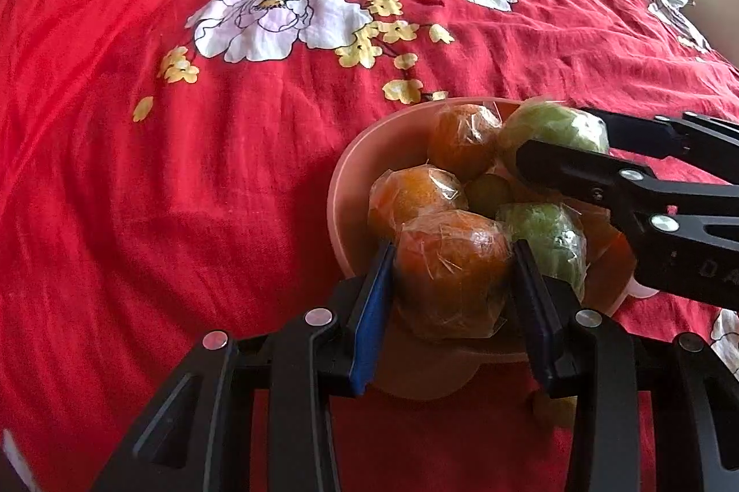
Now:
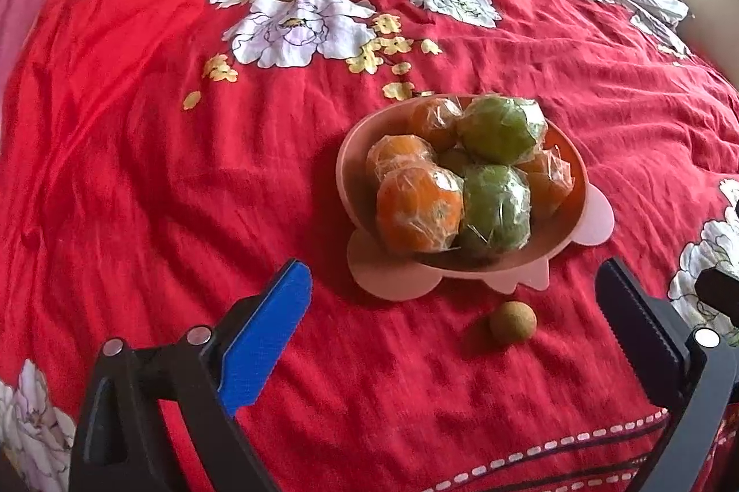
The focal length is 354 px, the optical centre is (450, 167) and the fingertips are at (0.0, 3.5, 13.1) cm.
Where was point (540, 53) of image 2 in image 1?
[567, 45]
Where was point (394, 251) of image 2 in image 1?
[420, 335]
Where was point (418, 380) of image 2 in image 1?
out of view
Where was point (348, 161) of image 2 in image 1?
[343, 197]
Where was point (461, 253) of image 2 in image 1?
[504, 327]
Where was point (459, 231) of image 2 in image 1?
[503, 301]
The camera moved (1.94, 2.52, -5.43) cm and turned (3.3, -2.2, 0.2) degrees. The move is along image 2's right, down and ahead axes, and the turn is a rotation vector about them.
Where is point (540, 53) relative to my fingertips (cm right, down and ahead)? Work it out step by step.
Match in image 1: (567, 45)
Lens distortion: too large to triangulate
Depth: about 32.2 cm
Right of the camera: about 8.6 cm
Down from the camera: about -11.0 cm
Offset = (right, down, depth) - fingertips = (8.6, -11.0, 32.2) - (0.0, 3.5, 13.1) = (8.6, -14.5, 19.1) cm
Would closing now pinch that exact spot? no
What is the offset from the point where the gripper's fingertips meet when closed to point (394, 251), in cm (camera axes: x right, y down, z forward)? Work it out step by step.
Match in image 1: (420, 335)
Lens distortion: too large to triangulate
Depth: about 16.2 cm
Right of the camera: about -2.7 cm
Down from the camera: about 4.0 cm
Offset = (right, down, depth) - fingertips = (-2.7, 4.0, 16.2) - (0.0, 3.5, 13.1) = (-2.7, 0.5, 3.1) cm
Would closing now pinch that exact spot? no
